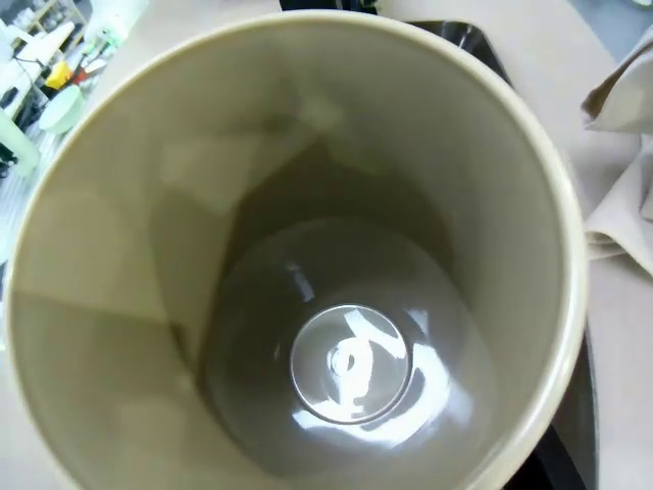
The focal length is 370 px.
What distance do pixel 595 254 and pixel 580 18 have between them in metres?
0.28

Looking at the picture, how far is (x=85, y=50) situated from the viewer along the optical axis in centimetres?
61.7

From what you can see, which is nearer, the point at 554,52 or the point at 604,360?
the point at 604,360

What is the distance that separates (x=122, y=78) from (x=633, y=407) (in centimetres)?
56.0

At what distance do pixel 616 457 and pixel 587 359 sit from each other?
0.229 ft

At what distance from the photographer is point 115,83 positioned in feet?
1.19

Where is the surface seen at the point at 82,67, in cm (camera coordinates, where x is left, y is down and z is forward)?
(55.6, -41.4, 61.7)

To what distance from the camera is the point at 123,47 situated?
402 mm

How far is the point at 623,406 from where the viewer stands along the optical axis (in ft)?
0.48

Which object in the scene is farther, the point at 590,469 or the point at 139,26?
the point at 139,26

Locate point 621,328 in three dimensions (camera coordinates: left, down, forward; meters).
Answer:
(-0.168, 0.043, 0.165)

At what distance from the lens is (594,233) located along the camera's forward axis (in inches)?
7.39

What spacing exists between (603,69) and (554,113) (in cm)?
9.9

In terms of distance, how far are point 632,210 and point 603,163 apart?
0.133 ft

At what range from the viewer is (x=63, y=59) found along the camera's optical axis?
0.78 metres

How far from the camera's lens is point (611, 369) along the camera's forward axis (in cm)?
15.8

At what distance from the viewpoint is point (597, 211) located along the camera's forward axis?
0.19 m

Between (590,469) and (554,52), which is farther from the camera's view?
(554,52)

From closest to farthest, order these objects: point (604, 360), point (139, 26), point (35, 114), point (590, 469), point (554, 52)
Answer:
1. point (590, 469)
2. point (604, 360)
3. point (554, 52)
4. point (139, 26)
5. point (35, 114)

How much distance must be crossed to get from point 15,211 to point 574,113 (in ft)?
2.84

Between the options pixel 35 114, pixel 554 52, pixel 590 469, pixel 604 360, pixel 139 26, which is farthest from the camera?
pixel 35 114

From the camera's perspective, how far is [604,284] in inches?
6.97

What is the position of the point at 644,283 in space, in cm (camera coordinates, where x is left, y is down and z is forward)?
(-19.3, 1.8, 17.0)
